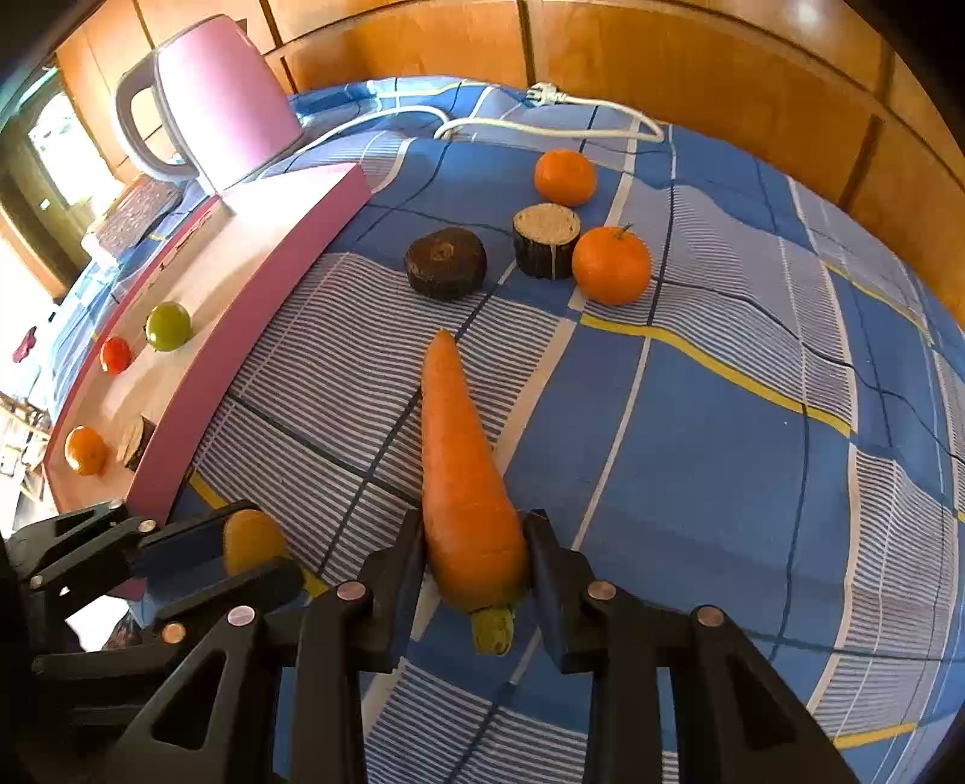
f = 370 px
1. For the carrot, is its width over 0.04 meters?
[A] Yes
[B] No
B
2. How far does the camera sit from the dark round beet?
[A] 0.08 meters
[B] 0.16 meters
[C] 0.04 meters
B
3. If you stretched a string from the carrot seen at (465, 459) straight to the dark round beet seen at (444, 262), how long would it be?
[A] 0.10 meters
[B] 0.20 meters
A
